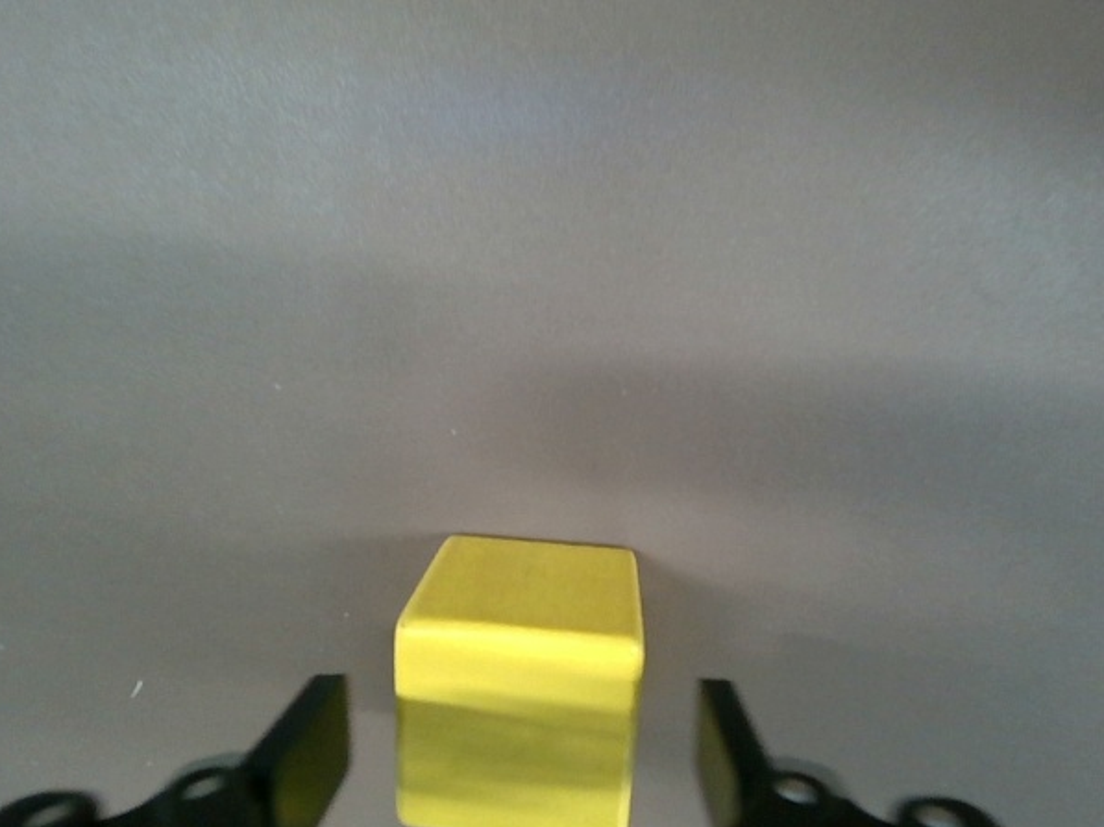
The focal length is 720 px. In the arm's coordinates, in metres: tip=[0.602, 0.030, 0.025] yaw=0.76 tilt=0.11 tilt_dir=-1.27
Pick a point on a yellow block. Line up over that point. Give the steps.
Yellow block: at (522, 685)
Going straight down, the gripper lands at: (528, 707)
Gap right in the picture: about 0.000 m
Gap up in the picture: about 0.015 m
Picture right, in the arm's axes = (cos(yaw), sin(yaw)) = (cos(0.76), sin(0.76)) = (0.725, 0.689)
Picture up, in the arm's axes = (-sin(yaw), cos(yaw)) = (-0.689, 0.725)
Move = gap right * picture right + gap up * picture up = 0.000 * (0.725, 0.689) + 0.015 * (-0.689, 0.725) = (-0.010, 0.011) m
Target = tip + move = (0.602, 0.030) + (-0.010, 0.011) = (0.592, 0.041) m
Distance to move = sqrt((-0.010)^2 + 0.011^2) = 0.015 m
Lined up already (within 0.02 m)? 0.015 < 0.02, so yes
